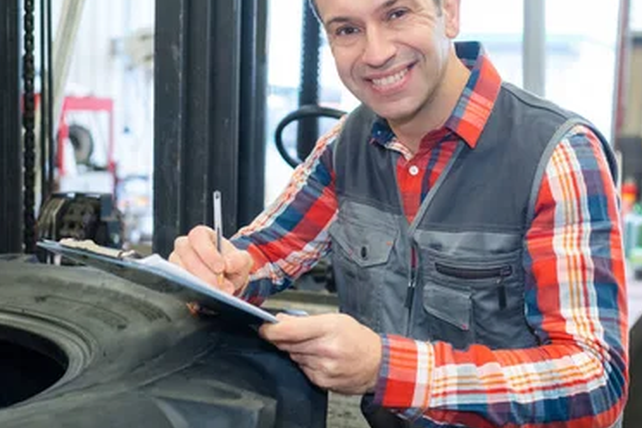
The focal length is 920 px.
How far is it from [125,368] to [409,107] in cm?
57

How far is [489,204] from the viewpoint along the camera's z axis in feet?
4.46

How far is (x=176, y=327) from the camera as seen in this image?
138 centimetres

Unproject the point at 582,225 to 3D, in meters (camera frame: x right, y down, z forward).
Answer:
(0.36, 0.02, 1.26)

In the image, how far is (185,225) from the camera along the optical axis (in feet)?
6.59

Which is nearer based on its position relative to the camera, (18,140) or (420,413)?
(420,413)

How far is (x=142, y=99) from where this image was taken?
438 inches

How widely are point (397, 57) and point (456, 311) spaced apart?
1.32ft

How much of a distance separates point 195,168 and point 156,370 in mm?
817

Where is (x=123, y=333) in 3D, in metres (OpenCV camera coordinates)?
(-0.28, 0.17, 1.33)

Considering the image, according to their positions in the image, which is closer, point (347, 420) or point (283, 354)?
point (283, 354)

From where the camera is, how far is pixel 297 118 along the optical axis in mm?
2962

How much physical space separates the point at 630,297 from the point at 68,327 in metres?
5.62

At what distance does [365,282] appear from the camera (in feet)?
5.08

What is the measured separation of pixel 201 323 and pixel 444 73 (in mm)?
541

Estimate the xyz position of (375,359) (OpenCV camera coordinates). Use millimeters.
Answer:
(70, 186, 1171)

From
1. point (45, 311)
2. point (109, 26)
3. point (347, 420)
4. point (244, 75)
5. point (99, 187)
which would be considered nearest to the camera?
point (45, 311)

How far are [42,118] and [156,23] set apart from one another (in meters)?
0.56

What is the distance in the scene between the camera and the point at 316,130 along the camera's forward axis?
3643 millimetres

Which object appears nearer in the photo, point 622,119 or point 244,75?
point 244,75

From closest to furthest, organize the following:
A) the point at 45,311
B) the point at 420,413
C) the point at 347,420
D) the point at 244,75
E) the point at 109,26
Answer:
the point at 420,413, the point at 45,311, the point at 244,75, the point at 347,420, the point at 109,26

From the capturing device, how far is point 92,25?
10.4m

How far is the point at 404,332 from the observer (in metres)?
1.48
